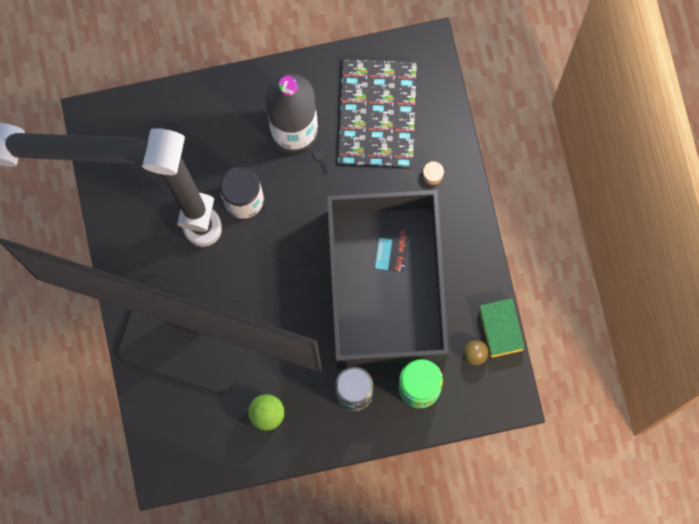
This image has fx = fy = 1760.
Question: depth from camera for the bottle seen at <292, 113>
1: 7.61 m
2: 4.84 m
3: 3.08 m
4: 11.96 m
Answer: 3

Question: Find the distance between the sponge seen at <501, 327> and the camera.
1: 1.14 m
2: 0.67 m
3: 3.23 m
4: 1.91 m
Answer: 3

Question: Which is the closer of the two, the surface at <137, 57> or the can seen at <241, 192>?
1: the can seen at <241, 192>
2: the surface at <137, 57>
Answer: 1

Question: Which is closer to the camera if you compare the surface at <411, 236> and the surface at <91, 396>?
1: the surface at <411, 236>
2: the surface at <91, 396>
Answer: 1

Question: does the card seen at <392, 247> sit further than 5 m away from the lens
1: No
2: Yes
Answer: 1

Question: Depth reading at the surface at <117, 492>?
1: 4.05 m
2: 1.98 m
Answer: 1

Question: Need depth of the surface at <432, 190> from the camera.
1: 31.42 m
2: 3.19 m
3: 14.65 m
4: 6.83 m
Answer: 2

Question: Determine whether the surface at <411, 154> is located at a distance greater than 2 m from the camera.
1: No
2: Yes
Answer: 2

